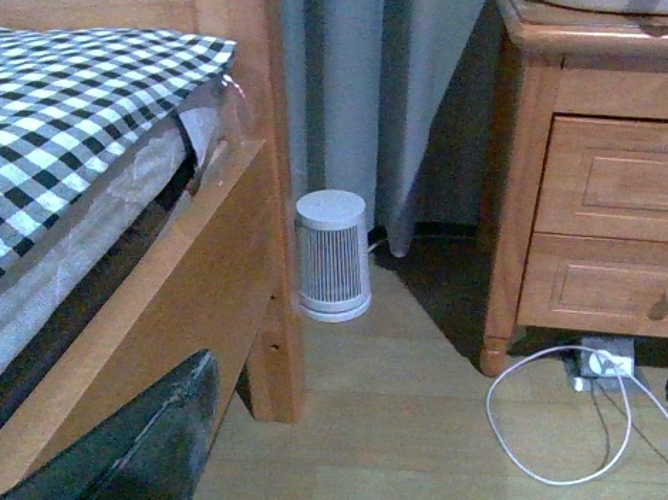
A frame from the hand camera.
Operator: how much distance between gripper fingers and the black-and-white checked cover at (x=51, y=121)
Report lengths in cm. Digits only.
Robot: 27
